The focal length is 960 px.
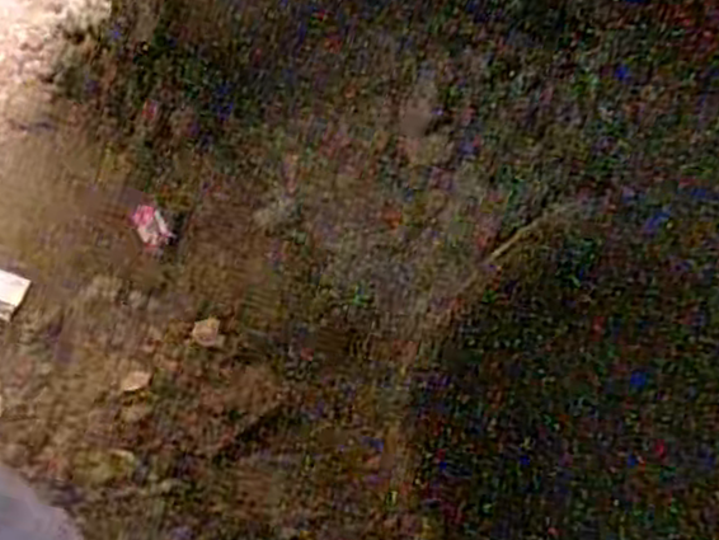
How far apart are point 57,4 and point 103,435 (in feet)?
1.532

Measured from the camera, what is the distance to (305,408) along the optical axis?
76.1 cm

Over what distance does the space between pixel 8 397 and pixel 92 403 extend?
65mm

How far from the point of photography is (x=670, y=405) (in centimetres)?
69.7

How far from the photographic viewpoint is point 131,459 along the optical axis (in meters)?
0.720

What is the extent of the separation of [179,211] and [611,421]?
1.299 ft

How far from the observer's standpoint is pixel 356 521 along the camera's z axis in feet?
2.333

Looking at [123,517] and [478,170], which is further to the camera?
[478,170]

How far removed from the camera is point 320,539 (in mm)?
704

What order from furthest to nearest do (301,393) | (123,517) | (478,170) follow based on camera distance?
(478,170), (301,393), (123,517)

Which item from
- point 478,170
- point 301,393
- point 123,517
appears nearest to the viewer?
point 123,517

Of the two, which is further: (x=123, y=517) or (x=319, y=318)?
(x=319, y=318)

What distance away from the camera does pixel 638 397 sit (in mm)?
708

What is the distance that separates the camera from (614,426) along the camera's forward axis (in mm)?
708

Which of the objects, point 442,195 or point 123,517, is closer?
point 123,517

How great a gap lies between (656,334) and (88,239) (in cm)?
46.2

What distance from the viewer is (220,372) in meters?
0.767

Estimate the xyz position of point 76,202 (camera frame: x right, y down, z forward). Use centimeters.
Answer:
(-25.0, -5.9, 83.3)

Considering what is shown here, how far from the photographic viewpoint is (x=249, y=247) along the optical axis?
2.735 feet

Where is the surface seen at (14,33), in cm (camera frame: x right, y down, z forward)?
(-34.5, -23.7, 93.4)

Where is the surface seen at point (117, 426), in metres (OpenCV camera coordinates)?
(-0.187, 0.121, 0.732)

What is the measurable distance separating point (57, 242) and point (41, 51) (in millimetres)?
224

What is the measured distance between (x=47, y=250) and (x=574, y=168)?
17.76 inches
